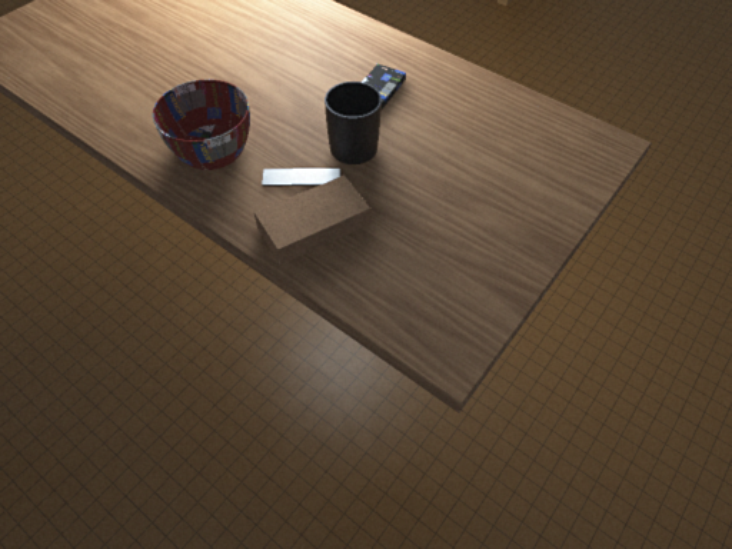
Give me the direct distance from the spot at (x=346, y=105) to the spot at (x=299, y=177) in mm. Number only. 145
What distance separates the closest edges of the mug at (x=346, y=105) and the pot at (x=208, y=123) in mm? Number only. 119
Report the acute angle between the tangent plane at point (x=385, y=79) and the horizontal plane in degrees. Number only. 0
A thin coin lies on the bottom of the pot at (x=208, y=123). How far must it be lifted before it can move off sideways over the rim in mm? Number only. 77
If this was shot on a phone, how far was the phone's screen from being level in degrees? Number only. 35
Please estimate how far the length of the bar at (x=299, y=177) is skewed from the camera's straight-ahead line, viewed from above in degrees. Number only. 88
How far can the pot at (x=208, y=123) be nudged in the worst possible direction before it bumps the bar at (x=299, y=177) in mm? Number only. 48
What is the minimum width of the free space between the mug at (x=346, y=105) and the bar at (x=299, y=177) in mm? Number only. 17
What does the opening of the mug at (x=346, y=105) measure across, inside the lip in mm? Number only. 82
